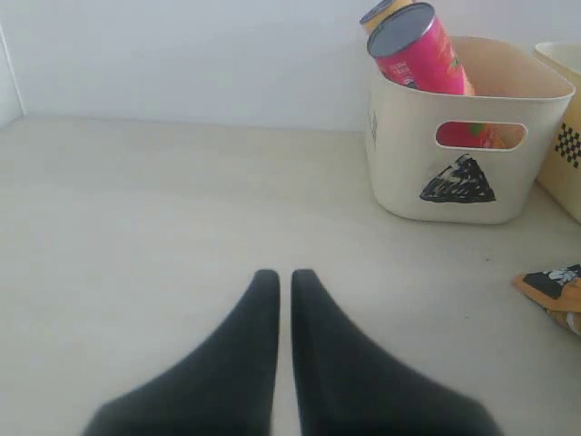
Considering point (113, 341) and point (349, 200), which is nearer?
point (113, 341)

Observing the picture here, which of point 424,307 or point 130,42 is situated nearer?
point 424,307

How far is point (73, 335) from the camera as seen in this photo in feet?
1.076

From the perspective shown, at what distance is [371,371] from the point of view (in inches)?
2.61

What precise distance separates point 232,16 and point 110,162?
0.240 meters

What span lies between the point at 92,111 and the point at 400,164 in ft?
1.576

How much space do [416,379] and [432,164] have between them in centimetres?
36.2

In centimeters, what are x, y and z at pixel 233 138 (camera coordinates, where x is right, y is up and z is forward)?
(-7.7, 8.3, 62.6)

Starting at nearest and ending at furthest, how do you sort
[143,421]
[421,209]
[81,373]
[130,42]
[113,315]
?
1. [143,421]
2. [81,373]
3. [113,315]
4. [421,209]
5. [130,42]

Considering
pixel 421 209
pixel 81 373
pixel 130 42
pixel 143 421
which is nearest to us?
pixel 143 421

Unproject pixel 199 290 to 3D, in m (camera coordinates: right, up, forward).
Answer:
(-0.074, -0.077, 0.371)

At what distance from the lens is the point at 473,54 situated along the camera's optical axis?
1.796ft

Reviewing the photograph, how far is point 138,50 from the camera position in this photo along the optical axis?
0.611m

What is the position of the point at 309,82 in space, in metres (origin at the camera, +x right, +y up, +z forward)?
(0.028, 0.159, 0.617)

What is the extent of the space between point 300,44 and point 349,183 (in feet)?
0.659

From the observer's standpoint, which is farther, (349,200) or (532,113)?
(349,200)

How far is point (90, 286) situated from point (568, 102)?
0.417 metres

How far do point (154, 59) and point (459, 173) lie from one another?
432 mm

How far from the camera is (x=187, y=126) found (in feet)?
2.149

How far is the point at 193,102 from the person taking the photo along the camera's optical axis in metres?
0.648

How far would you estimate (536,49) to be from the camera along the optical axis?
0.507 m

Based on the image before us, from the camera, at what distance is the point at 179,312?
0.350 meters

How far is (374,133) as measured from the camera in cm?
45.8
